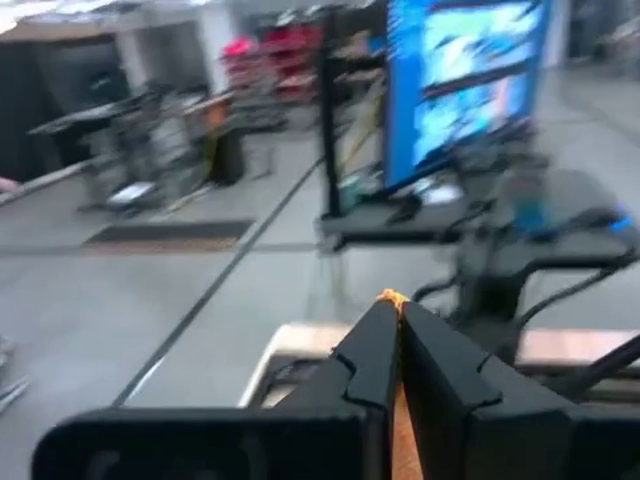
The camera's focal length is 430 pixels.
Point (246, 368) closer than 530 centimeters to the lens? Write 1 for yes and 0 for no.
1
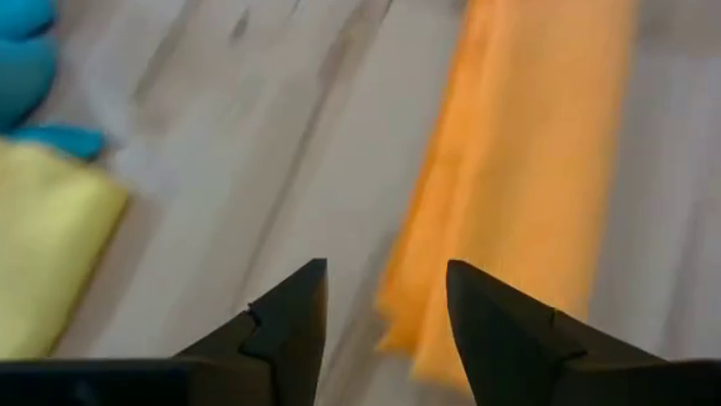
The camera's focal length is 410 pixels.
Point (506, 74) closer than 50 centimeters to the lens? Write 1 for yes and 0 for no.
1
